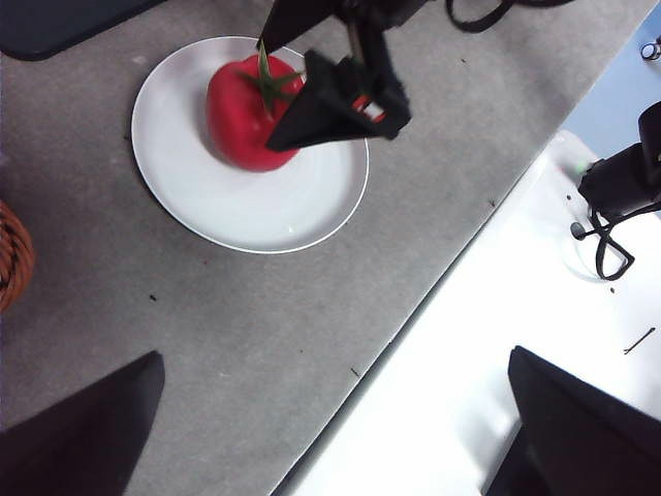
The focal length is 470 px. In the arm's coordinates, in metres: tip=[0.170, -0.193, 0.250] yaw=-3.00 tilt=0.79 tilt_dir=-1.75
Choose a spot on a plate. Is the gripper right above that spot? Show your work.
Plate: pixel (239, 206)
Where the gripper would land: (239, 409)
Gap right in the picture ~ -0.013 m
Gap up in the picture ~ 0.148 m
Picture right, in the arm's axes = (cos(yaw), sin(yaw)) = (cos(-3.00), sin(-3.00)) = (-0.990, -0.141)
Picture up, in the arm's axes = (-sin(yaw), cos(yaw)) = (0.141, -0.990)
Move = gap right * picture right + gap up * picture up = -0.013 * (-0.990, -0.141) + 0.148 * (0.141, -0.990) = (0.034, -0.145) m
Target = tip + move = (0.170, -0.193) + (0.034, -0.145) = (0.204, -0.338) m
Distance to move = sqrt(0.034**2 + (-0.145)**2) = 0.149 m
Lined up (within 0.02 m)? 0.149 >= 0.02, so no
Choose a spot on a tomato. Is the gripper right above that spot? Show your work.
Tomato: pixel (239, 116)
Where the gripper would land: (239, 409)
Gap right in the picture ~ -0.022 m
Gap up in the picture ~ 0.185 m
Picture right, in the arm's axes = (cos(yaw), sin(yaw)) = (cos(-3.00), sin(-3.00)) = (-0.990, -0.141)
Picture up, in the arm's axes = (-sin(yaw), cos(yaw)) = (0.141, -0.990)
Move = gap right * picture right + gap up * picture up = -0.022 * (-0.990, -0.141) + 0.185 * (0.141, -0.990) = (0.048, -0.180) m
Target = tip + move = (0.170, -0.193) + (0.048, -0.180) = (0.218, -0.373) m
Distance to move = sqrt(0.048**2 + (-0.180)**2) = 0.186 m
Lined up (within 0.02 m)? 0.186 >= 0.02, so no
